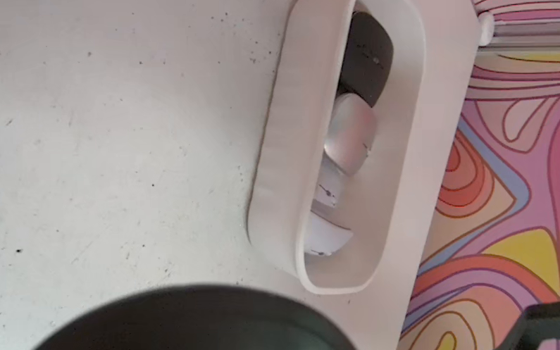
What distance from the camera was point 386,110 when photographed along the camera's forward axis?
505 mm

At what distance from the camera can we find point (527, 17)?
824mm

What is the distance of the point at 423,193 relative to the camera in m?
0.731

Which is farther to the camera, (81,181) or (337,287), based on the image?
(337,287)

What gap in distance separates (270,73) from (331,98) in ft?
0.226

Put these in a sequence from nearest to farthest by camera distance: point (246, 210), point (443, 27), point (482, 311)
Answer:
point (246, 210)
point (443, 27)
point (482, 311)

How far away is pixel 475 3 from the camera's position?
2.699ft

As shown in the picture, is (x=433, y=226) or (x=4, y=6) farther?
(x=433, y=226)

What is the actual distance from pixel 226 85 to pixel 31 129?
0.507ft

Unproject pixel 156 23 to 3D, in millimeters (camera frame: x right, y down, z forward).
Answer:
(-79, -89, 296)

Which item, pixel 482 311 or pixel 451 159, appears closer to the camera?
pixel 482 311

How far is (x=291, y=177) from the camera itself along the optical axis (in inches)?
14.35

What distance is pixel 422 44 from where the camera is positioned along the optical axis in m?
0.482

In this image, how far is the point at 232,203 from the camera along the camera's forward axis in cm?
38.1

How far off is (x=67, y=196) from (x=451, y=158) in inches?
29.29

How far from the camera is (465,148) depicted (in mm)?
868

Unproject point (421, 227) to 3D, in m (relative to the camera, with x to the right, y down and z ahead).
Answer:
(0.209, 0.077, 0.746)

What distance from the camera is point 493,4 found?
813 millimetres

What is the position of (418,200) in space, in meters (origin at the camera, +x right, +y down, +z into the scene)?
(0.198, 0.037, 0.722)

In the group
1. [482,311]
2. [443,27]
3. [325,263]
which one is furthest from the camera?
[482,311]

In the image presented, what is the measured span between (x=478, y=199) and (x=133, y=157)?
0.685 metres

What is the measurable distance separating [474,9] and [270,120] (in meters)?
0.529

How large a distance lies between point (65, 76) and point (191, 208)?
0.130m
